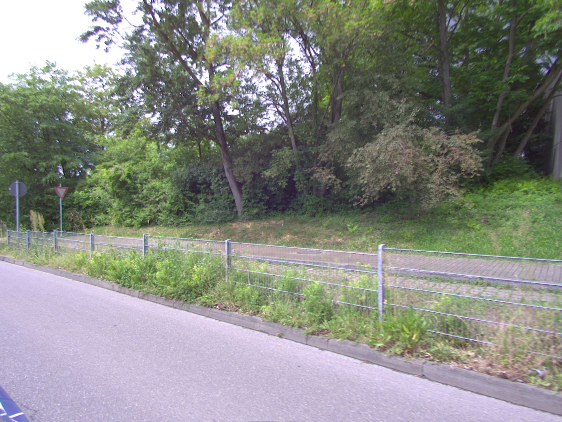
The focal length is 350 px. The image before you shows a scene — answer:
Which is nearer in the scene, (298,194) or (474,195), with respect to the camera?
(474,195)

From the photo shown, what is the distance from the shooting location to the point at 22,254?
11629 mm

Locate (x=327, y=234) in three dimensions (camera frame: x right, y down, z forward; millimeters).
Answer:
(1652, 806, 12509)

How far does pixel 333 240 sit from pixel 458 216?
13.3 ft

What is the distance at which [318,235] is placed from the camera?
1282cm

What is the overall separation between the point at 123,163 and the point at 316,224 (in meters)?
14.3

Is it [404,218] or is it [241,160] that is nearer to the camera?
[404,218]

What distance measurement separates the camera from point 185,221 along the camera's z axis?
1851 centimetres

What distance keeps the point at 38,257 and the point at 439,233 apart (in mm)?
12244

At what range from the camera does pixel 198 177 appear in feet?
58.7

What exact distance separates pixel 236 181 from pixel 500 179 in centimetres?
1160

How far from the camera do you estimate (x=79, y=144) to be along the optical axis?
27.0 metres

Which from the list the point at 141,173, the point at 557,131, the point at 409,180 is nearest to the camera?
the point at 409,180

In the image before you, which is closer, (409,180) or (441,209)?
(409,180)

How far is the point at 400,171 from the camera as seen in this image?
31.7ft

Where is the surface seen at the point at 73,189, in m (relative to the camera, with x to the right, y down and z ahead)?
(-15.37, -1.57, 25.32)

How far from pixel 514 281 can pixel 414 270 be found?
5.54ft

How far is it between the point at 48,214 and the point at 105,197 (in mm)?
5608

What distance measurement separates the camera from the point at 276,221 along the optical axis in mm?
15662

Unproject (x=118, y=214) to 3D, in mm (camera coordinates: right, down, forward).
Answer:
(-10051, 195, 21295)

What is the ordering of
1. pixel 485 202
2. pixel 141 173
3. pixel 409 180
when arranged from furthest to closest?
pixel 141 173 > pixel 485 202 > pixel 409 180

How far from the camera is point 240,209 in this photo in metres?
16.5

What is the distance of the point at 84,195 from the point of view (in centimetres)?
2374
